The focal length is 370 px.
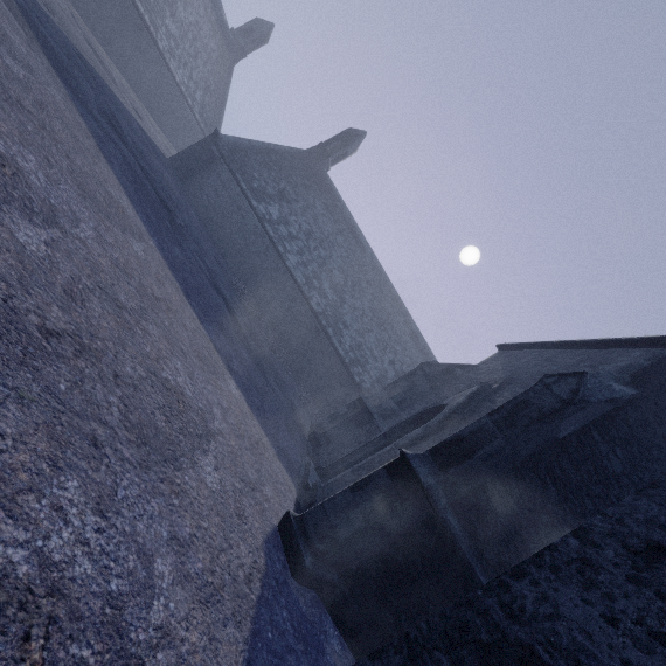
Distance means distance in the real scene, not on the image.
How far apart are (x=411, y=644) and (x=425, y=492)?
5.81 ft

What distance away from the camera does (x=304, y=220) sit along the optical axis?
24104 millimetres

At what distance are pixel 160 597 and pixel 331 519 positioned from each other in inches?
123

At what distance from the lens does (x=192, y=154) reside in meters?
21.4

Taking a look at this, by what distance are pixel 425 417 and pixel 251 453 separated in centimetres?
548

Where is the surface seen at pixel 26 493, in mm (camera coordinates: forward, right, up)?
(2270, -1906, -999)

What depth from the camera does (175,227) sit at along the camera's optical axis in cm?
1219

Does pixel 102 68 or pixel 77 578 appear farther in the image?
pixel 102 68

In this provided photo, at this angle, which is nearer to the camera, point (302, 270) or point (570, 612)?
point (570, 612)

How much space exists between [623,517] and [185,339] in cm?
691

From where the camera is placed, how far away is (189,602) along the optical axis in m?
3.06

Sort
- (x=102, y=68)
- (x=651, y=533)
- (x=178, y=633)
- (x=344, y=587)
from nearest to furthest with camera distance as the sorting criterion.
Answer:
1. (x=178, y=633)
2. (x=651, y=533)
3. (x=344, y=587)
4. (x=102, y=68)

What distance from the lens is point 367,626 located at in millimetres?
5975

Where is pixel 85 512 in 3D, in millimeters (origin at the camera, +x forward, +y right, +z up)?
(2603, -1763, -1280)

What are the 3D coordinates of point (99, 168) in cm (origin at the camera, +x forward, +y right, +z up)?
(778, -478, 335)

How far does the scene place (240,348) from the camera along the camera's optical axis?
11027 millimetres

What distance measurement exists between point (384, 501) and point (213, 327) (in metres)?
6.01

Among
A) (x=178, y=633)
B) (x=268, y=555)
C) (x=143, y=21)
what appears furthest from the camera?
(x=143, y=21)

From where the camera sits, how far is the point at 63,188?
547cm

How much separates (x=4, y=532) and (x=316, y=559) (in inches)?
171

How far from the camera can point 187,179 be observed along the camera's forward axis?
21.7 meters

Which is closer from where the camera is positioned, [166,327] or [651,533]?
[651,533]

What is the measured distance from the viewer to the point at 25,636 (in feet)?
5.99
